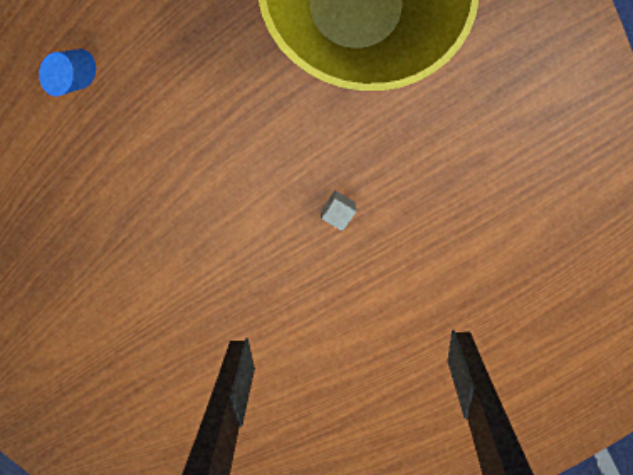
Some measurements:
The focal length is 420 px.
Does the gap between the lens and the cup at (368, 2) exceed 10 cm?
=> Yes.
Does the gap between the lens and the cube at (338, 210) exceed 20 cm?
=> Yes.
Does the gap between the lens and the cylinder at (68, 71) exceed 40 cm?
=> No.
Does the gap between the lens and the spot at (548, 289) exceed 70 cm?
=> No.
Does the gap between the lens and the spot at (94, 200) exceed 10 cm?
=> Yes.
Does the gap between the lens and the spot at (46, 239) exceed 20 cm?
=> Yes.
From the camera, how far is the spot at (175, 14)? Give it in centimetres. Roughly is fine.
=> 23 cm.
Tell me the distance from the camera to the spot at (118, 215). Give it in centimetres. Roughly is fine.
=> 29 cm.
